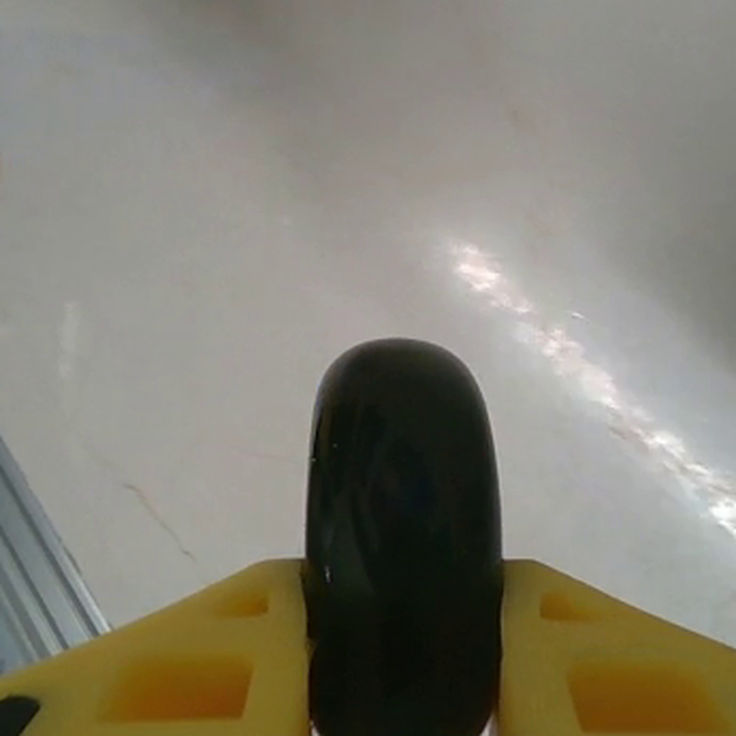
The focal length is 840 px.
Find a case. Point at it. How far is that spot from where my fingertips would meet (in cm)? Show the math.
Where the fingertips would meet: pixel (408, 607), depth ~ 9.4 cm
Case: pixel (402, 478), depth ~ 8.3 cm
Ahead = object depth - fingertip depth = 8.3 - 9.4 = -1.1 cm
Right of the fingertips ~ -0.1 cm
Down from the fingertips ~ -1.7 cm
Straight-line distance = sqrt(ahead**2 + right**2 + down**2) = sqrt((-1.1)**2 + (-0.1)**2 + (-1.7)**2) = 2.0 cm
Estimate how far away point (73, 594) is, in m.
0.338
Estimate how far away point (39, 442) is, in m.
0.335
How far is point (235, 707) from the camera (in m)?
0.070
